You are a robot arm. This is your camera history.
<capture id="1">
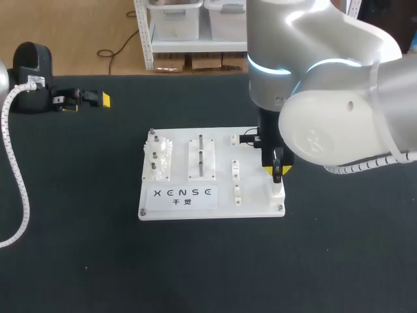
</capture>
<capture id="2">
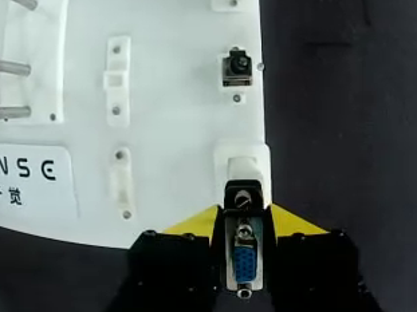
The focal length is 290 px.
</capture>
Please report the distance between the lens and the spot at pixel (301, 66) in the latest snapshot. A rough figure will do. The spot at pixel (301, 66) in the latest snapshot sits about 0.18 m away.
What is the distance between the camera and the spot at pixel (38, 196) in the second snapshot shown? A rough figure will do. It's roughly 0.19 m from the lens.
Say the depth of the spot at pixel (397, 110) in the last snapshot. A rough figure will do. It's roughly 0.18 m from the lens.
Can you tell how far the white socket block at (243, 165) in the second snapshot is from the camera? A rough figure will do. I'd say 0.14 m.
